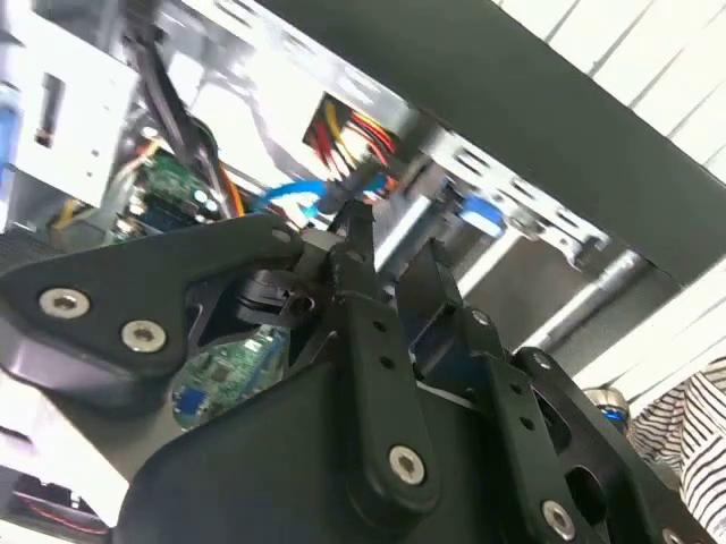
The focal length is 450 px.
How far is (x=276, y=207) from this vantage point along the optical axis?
293 mm

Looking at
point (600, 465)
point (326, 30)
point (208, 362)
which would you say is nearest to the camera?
point (600, 465)

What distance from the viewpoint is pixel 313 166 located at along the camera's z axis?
339 millimetres

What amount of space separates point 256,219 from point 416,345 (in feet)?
0.180

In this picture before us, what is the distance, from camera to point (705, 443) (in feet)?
1.809

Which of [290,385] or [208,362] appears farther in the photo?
[208,362]

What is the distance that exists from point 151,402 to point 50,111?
148 millimetres

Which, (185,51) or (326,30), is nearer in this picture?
(326,30)

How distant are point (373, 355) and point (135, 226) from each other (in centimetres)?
31.2

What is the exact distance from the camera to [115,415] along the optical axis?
0.065m

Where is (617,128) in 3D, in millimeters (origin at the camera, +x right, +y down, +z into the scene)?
(84, -46, 146)

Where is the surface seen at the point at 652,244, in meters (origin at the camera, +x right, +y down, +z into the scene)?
(0.110, -0.010, 0.168)

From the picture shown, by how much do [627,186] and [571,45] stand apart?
0.186m

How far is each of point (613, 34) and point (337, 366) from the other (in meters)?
0.314

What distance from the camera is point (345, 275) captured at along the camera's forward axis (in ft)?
0.358

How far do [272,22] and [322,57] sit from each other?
1.8 cm

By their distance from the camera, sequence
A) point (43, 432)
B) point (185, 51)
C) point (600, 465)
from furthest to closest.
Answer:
1. point (185, 51)
2. point (600, 465)
3. point (43, 432)

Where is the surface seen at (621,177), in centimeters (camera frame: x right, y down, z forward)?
(9.0, -3.2, 15.5)

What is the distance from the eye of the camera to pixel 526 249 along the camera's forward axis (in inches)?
10.96

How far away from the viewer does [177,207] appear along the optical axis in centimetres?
34.2

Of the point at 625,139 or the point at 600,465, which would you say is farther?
the point at 625,139

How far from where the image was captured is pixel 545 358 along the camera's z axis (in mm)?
120

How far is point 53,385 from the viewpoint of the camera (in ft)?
0.207
